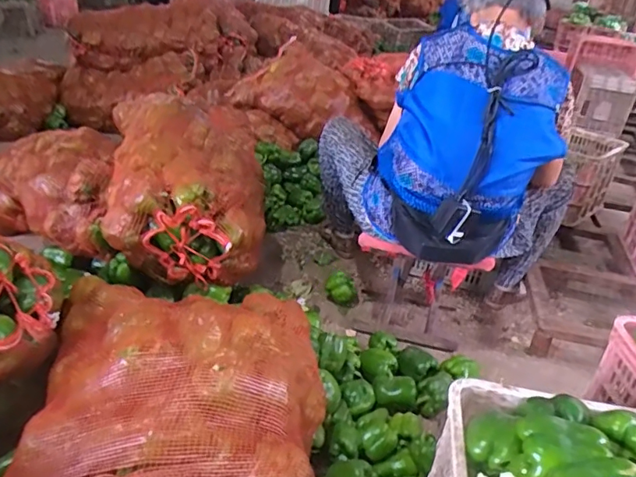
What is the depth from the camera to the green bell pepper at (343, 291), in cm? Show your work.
Opposite edges: (341, 271), (341, 306)
True span parallel to the image plane ≈ 10.3 cm
Span in pixels = 306 − 271 = 35 px
Focal length ≈ 520 px
Depth = focal length × true span / span in pixels = 520 × 10.3 / 35 = 153.0 cm
